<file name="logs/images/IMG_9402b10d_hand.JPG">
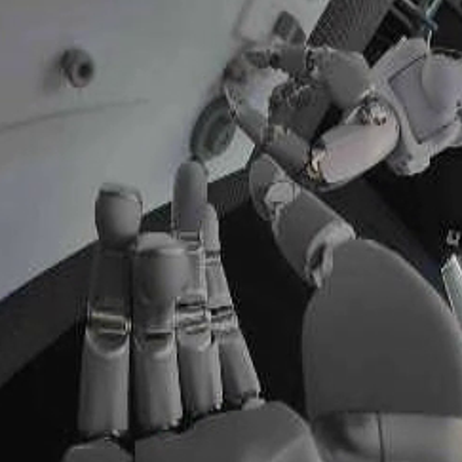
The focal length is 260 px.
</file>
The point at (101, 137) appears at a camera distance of 155 mm.
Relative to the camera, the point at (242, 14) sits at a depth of 186 mm.
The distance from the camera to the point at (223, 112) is 241 mm.
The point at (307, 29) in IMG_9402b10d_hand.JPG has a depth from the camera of 285 mm.
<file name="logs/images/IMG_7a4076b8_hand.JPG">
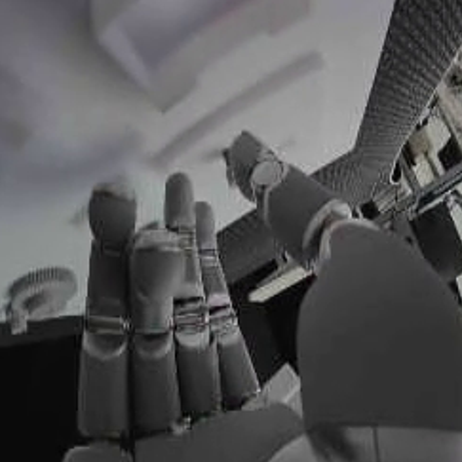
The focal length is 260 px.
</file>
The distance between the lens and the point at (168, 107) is 115 mm.
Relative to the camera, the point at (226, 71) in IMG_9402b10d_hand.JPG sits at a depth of 224 mm.
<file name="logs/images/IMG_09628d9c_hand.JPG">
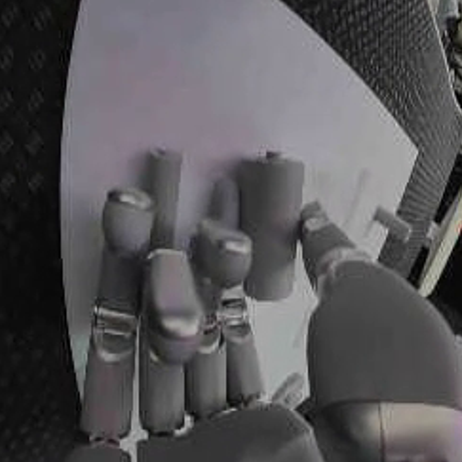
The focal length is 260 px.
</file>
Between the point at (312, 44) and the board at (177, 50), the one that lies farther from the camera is the point at (312, 44).
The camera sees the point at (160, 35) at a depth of 92 mm.
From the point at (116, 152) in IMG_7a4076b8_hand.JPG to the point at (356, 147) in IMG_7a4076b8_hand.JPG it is 263 mm.
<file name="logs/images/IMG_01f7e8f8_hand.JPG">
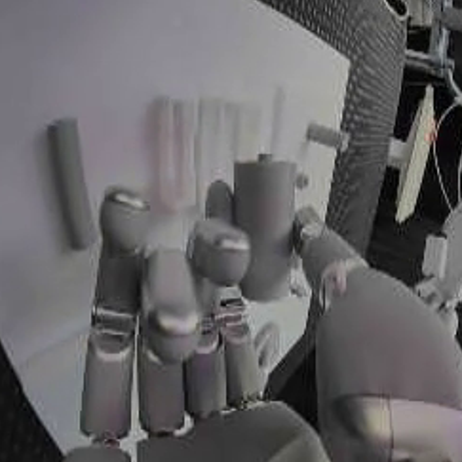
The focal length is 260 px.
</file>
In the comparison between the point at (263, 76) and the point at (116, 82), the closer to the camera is the point at (116, 82).
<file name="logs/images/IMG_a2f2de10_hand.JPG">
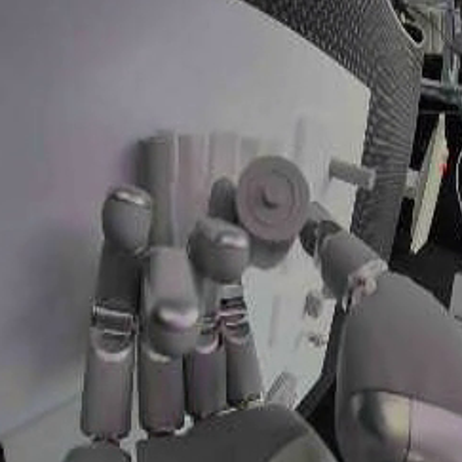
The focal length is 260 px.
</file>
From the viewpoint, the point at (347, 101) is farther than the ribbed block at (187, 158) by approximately 113 mm.
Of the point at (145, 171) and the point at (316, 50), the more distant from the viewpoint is the point at (316, 50).
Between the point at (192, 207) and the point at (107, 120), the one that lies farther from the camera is the point at (192, 207).
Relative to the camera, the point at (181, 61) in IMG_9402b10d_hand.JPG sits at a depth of 173 mm.
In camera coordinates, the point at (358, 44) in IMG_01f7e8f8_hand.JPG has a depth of 312 mm.
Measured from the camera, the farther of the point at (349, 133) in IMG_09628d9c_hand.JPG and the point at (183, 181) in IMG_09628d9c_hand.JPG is the point at (349, 133) in IMG_09628d9c_hand.JPG.
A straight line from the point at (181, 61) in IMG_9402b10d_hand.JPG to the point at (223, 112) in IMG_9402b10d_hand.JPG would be 74 mm long.
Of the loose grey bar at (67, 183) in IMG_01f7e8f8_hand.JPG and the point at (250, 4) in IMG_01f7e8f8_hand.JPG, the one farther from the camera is the point at (250, 4) in IMG_01f7e8f8_hand.JPG.
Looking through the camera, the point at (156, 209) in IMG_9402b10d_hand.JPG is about 273 mm away.
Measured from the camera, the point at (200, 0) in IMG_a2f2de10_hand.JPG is 116 mm away.
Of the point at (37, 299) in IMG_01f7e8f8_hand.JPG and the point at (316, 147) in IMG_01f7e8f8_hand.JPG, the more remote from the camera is the point at (316, 147) in IMG_01f7e8f8_hand.JPG.
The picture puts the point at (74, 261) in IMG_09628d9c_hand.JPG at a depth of 104 mm.
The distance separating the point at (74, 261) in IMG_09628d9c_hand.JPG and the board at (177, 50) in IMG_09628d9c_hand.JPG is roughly 84 mm.
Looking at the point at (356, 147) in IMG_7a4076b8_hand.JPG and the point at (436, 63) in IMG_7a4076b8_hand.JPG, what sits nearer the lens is the point at (436, 63) in IMG_7a4076b8_hand.JPG.
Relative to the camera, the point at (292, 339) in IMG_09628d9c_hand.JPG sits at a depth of 263 mm.
